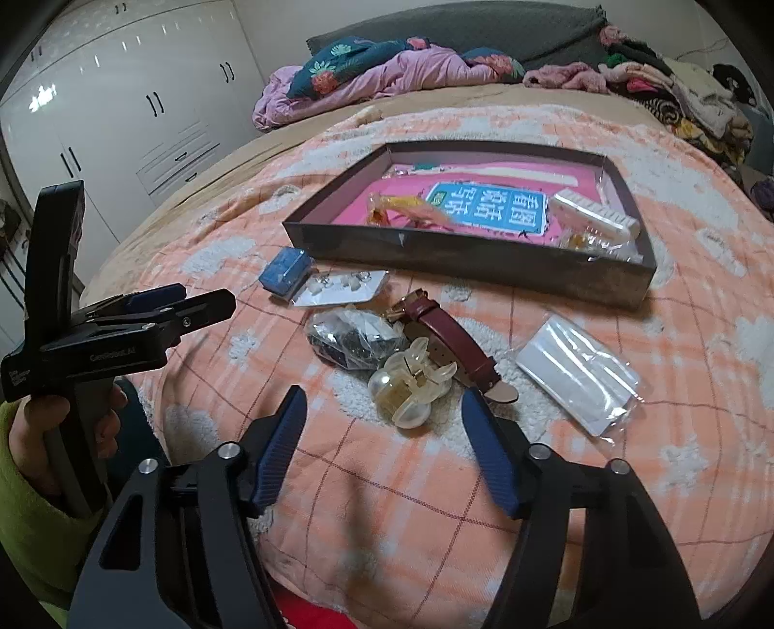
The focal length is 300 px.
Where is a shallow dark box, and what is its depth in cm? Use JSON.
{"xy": [546, 269], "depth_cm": 16.8}
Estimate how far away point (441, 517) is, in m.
0.119
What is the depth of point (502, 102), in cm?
68.7
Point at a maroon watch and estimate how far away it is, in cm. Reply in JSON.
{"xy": [423, 317], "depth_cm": 16.7}
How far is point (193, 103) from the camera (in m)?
1.550
